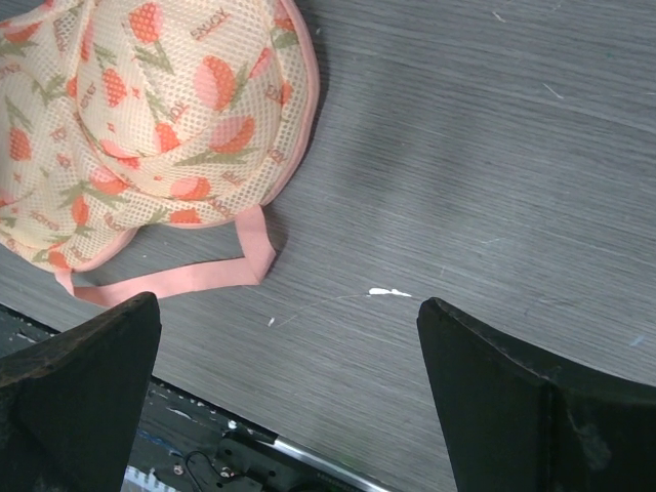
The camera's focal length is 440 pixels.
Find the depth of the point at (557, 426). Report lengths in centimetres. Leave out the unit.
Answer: 7.4
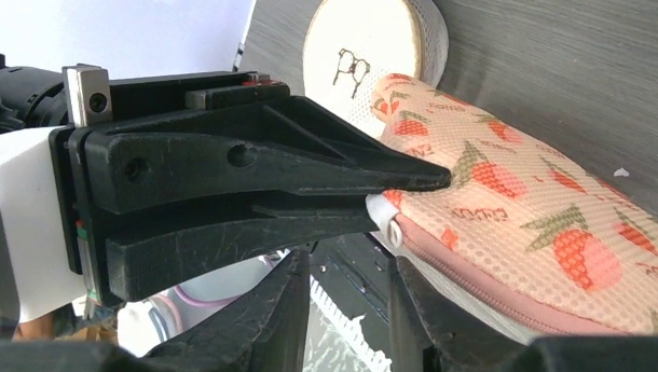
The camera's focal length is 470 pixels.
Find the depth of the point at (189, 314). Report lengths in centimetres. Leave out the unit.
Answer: 82.0
